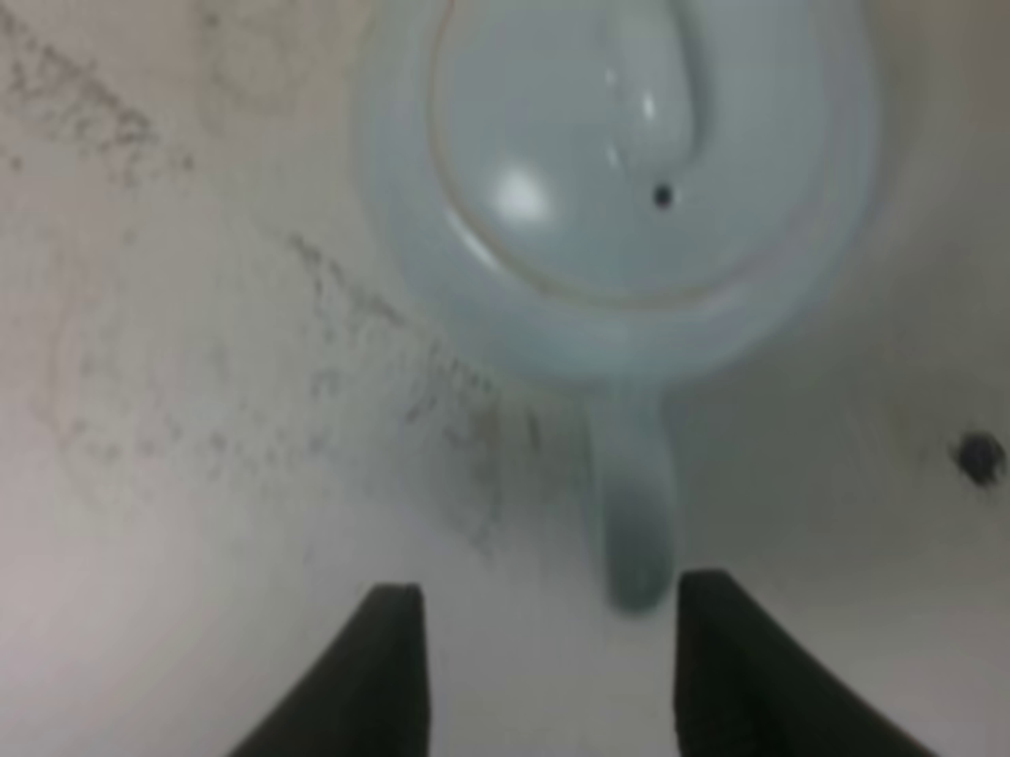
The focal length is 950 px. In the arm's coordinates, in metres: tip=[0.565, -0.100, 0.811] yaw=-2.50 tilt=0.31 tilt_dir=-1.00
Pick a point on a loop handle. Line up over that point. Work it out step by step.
Loop handle: at (632, 529)
Going straight down, the gripper lands at: (518, 511)
Offset right in the picture ≈ 0.023 m
Offset up in the picture ≈ -0.003 m
Picture right, in the arm's axes = (cos(yaw), sin(yaw)) = (cos(-2.50), sin(-2.50)) = (-0.801, -0.598)
Picture up, in the arm's axes = (-sin(yaw), cos(yaw)) = (0.598, -0.801)
Move = offset right · picture right + offset up · picture up = 0.023 · (-0.801, -0.598) + (-0.003) · (0.598, -0.801) = (-0.020, -0.011) m
New position = tip + move = (0.565, -0.100) + (-0.020, -0.011) = (0.545, -0.111) m
Length of the move = √((-0.020)² + (-0.011)²) = 0.023 m
Lined up already (within 0.02 m)? 0.023 ≥ 0.02, so no
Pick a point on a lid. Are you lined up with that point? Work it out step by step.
Lid: at (622, 141)
Going straight down, the gripper lands at: (518, 511)
Offset right in the picture ≈ 0.020 m
Offset up in the picture ≈ 0.072 m
Picture right, in the arm's axes = (cos(yaw), sin(yaw)) = (cos(-2.50), sin(-2.50)) = (-0.801, -0.598)
Picture up, in the arm's axes = (-sin(yaw), cos(yaw)) = (0.598, -0.801)
Move = offset right · picture right + offset up · picture up = 0.020 · (-0.801, -0.598) + 0.072 · (0.598, -0.801) = (0.027, -0.070) m
New position = tip + move = (0.565, -0.100) + (0.027, -0.070) = (0.592, -0.170) m
Length of the move = √(0.027² + (-0.070)²) = 0.075 m
Lined up (within 0.02 m)? 0.075 ≥ 0.02, so no
